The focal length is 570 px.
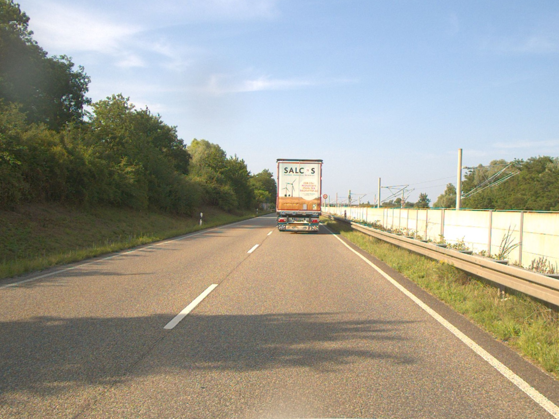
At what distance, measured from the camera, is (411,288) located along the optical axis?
11.0 meters

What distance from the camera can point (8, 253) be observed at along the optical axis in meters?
17.2

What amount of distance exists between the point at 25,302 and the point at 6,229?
11857 millimetres

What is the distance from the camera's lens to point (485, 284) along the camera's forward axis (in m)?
10.8

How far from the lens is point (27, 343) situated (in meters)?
6.54

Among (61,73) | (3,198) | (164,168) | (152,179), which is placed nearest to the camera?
(3,198)

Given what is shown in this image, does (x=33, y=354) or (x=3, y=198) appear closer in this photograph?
(x=33, y=354)

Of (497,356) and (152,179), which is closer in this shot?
(497,356)

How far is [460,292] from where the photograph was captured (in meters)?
9.67

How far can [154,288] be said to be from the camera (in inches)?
432

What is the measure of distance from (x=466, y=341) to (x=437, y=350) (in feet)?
2.10

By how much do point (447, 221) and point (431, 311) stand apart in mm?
32297

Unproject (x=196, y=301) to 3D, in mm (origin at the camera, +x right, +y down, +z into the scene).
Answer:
(-1343, 1438, 9465)

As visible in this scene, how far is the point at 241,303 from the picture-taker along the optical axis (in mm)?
9334

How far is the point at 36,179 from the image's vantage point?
2661 centimetres

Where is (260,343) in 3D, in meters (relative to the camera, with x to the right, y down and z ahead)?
(-0.22, 1.48, 6.67)

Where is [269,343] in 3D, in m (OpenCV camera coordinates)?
(-0.11, 1.47, 6.67)

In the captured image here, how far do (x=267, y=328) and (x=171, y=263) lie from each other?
8.64 m

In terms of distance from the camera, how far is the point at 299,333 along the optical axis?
719 cm

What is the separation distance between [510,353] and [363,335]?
1740 millimetres

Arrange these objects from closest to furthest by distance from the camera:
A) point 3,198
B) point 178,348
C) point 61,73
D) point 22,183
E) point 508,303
1. point 178,348
2. point 508,303
3. point 3,198
4. point 22,183
5. point 61,73

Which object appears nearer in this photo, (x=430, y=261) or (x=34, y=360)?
(x=34, y=360)

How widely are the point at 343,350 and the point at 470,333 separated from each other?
194 centimetres
